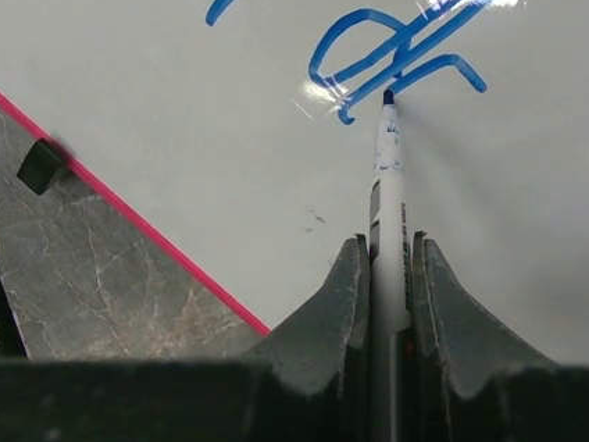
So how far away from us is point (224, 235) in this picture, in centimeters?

Looks like 24.7 centimeters.

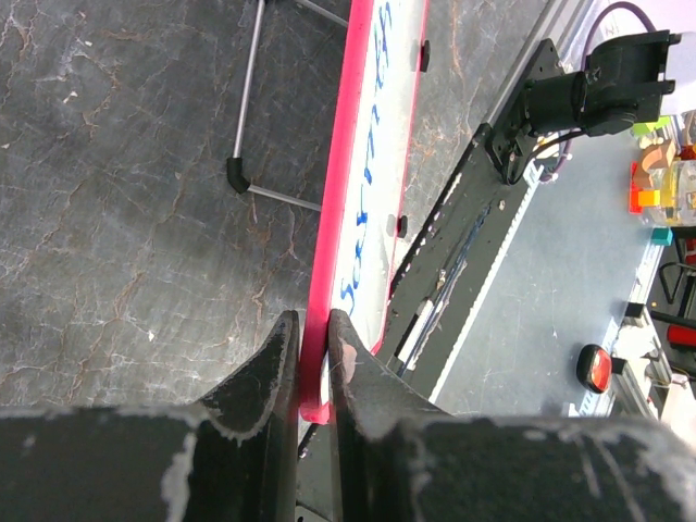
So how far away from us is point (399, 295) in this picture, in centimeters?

Looks like 45.4 centimeters.

